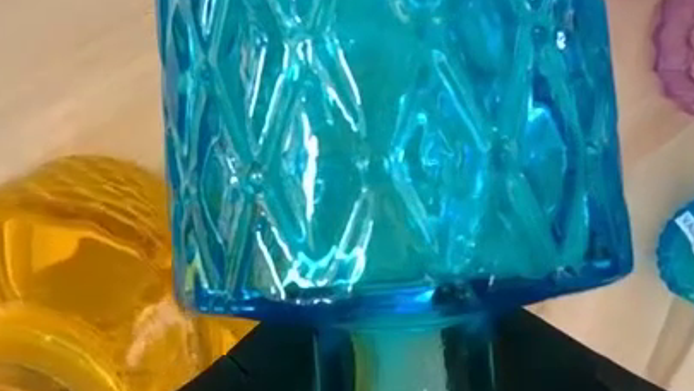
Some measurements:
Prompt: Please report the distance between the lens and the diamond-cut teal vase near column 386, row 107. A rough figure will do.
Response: 7 cm

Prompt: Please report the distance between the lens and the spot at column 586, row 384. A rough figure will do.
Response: 7 cm

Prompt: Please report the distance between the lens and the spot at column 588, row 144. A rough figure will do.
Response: 8 cm

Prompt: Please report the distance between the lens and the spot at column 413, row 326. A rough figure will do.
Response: 7 cm

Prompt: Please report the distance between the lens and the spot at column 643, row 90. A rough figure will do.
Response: 22 cm

